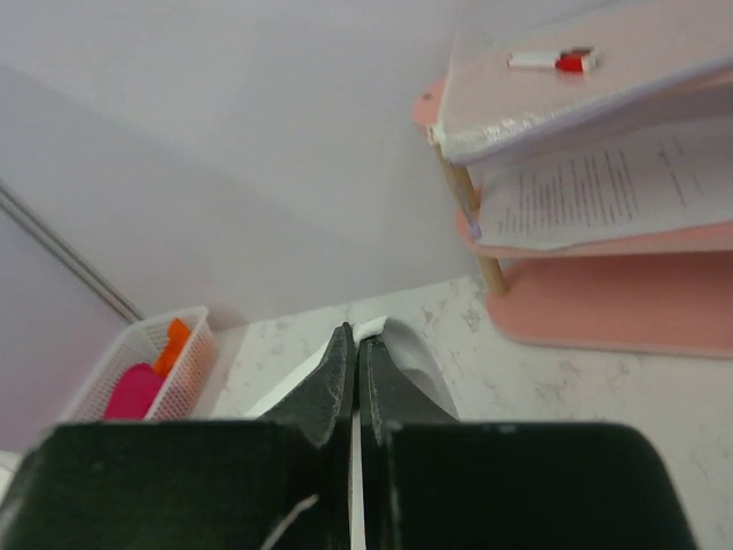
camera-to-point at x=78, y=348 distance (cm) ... 92.9
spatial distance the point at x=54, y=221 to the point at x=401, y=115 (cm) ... 71.9
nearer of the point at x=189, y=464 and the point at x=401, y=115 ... point at x=189, y=464
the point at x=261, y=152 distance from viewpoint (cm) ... 69.9
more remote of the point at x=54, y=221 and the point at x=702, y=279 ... point at x=54, y=221
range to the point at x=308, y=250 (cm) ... 83.1
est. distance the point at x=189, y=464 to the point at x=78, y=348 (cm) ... 108.1
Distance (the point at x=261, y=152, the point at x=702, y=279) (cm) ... 64.1
